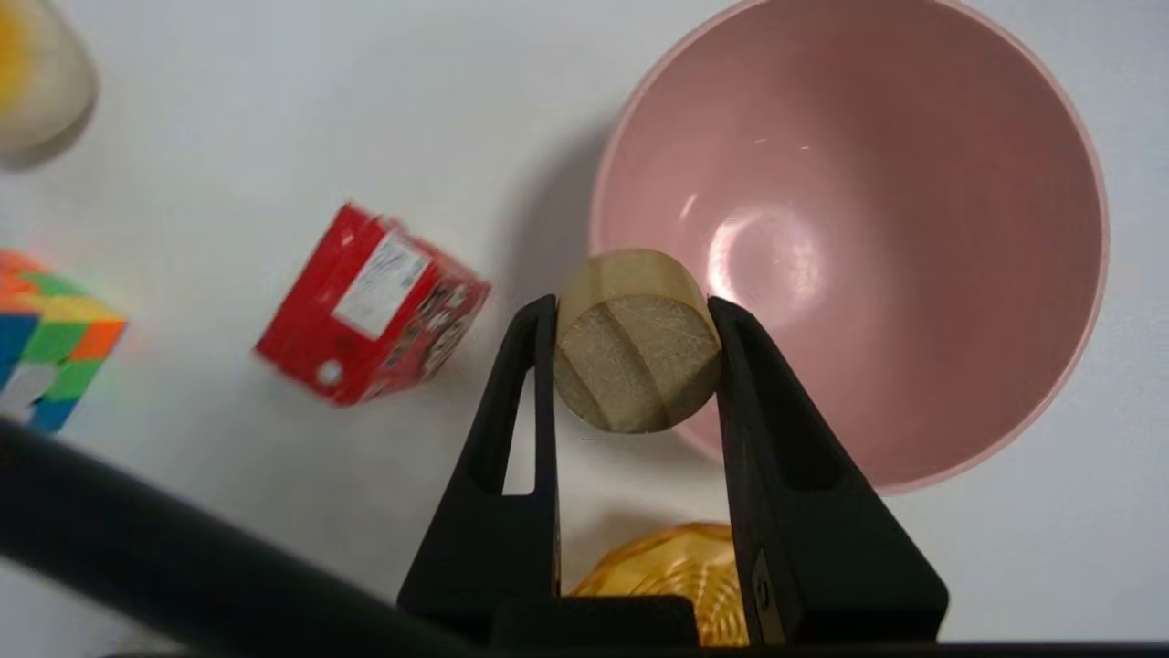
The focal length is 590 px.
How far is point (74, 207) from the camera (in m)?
0.25
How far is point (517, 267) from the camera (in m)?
0.25
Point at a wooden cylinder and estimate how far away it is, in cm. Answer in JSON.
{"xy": [635, 352], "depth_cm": 11.1}
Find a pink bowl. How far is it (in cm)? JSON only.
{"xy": [1051, 383], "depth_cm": 16.8}
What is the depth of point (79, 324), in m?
0.23
